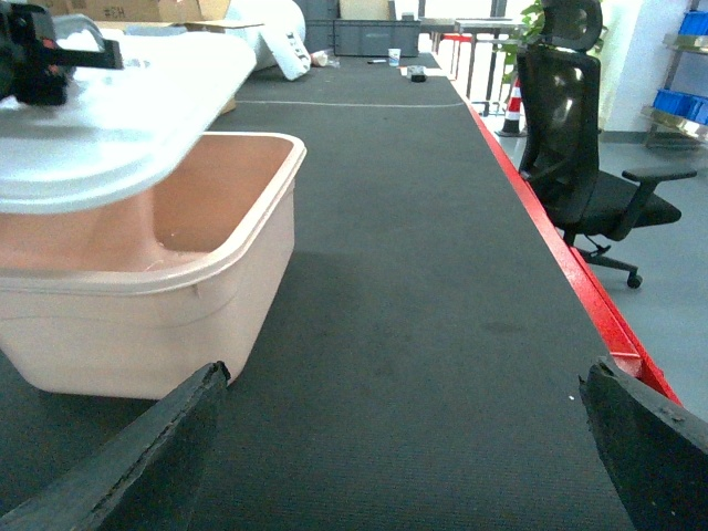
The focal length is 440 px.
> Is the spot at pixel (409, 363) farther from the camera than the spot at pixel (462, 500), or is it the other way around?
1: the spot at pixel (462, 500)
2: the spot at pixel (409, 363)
2
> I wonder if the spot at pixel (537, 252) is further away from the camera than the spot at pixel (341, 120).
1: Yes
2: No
2
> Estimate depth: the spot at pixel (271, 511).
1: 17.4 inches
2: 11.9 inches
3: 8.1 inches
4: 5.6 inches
2
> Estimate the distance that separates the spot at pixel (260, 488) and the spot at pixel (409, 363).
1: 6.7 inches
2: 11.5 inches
1
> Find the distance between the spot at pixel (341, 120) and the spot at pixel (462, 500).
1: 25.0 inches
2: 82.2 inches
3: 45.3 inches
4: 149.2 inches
3
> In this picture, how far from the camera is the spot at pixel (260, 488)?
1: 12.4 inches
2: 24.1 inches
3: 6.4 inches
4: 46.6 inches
1
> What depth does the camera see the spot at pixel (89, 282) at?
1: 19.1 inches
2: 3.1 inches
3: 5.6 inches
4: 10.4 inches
4
